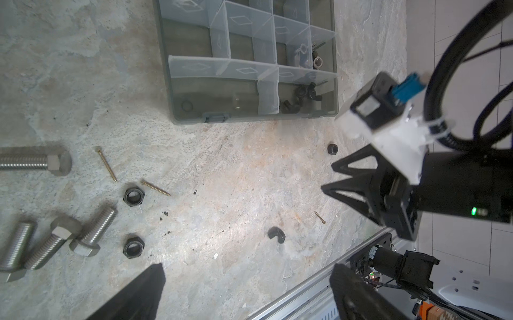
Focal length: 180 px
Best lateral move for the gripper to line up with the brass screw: left.
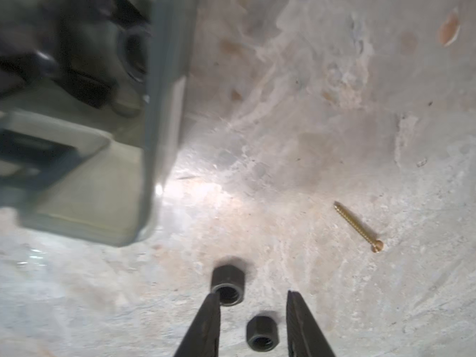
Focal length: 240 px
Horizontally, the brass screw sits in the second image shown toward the right.
